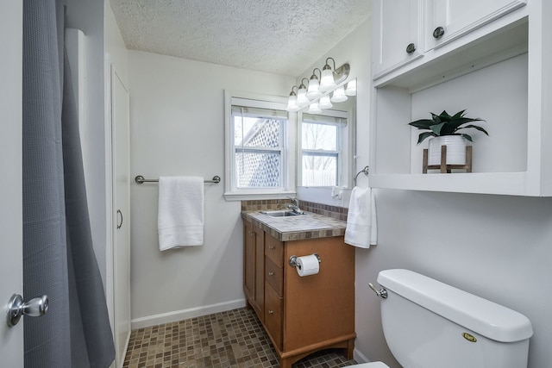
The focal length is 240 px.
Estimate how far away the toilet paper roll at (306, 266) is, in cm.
143.9
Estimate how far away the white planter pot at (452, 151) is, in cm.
95.1
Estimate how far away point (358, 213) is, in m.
1.483
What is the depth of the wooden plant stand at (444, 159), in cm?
97.3
